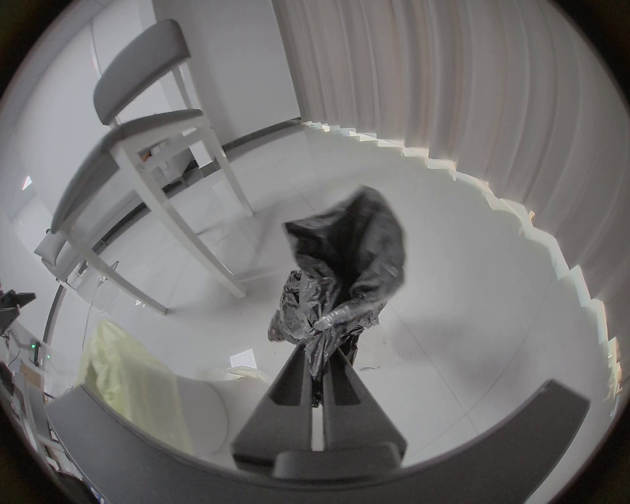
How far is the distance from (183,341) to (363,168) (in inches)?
38.88

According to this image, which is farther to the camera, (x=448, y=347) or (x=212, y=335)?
(x=212, y=335)

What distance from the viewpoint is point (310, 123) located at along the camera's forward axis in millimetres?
1705

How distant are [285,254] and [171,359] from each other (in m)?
0.465

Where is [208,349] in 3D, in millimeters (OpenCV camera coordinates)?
(-271, 245, 355)

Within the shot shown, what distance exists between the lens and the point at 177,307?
0.451 meters

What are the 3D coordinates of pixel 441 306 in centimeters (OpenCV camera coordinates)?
(28.6, 12.2, 32.0)

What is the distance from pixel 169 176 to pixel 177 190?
232mm

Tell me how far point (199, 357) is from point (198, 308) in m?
0.147

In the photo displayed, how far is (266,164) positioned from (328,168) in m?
0.493

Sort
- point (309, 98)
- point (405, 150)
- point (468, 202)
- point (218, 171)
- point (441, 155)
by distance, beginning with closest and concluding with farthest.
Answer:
1. point (468, 202)
2. point (441, 155)
3. point (405, 150)
4. point (218, 171)
5. point (309, 98)

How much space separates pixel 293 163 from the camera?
0.971 m

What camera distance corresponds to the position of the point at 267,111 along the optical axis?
163.3cm

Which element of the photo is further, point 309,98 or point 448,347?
point 309,98

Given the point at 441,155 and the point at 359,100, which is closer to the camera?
the point at 441,155

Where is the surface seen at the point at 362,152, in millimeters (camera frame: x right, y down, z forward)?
(290, -602, 914)

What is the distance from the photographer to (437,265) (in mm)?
385

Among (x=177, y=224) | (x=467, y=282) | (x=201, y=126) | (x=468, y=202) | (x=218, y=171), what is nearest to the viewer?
(x=177, y=224)

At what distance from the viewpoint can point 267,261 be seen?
502mm

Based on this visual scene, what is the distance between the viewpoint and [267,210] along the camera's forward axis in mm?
680

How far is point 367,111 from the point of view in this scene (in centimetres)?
93.4

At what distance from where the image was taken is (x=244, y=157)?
1361 millimetres

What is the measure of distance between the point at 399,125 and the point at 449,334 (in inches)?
42.97
